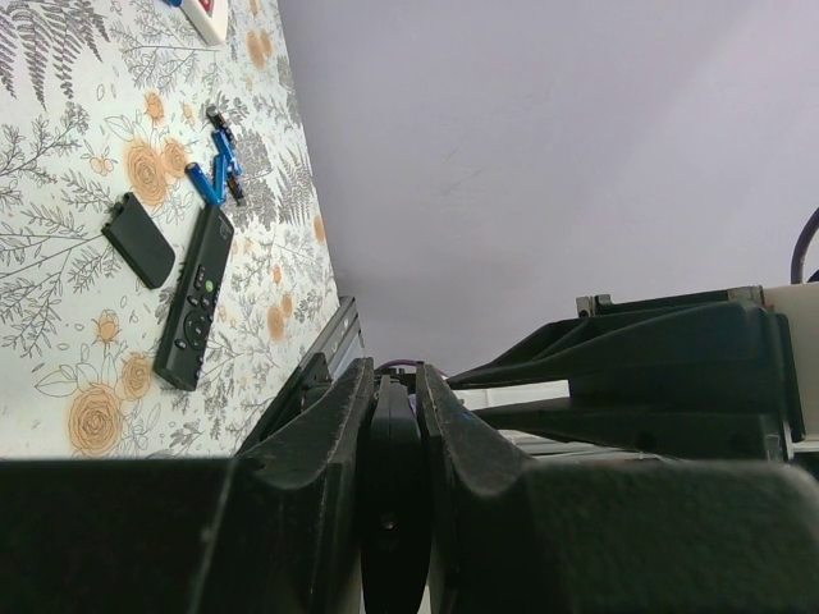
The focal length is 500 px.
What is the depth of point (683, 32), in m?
0.626
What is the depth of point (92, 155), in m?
0.301
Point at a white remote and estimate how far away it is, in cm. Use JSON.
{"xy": [211, 19], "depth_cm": 42.9}
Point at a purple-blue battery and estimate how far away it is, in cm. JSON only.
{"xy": [195, 172], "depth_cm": 39.8}
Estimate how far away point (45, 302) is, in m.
0.258
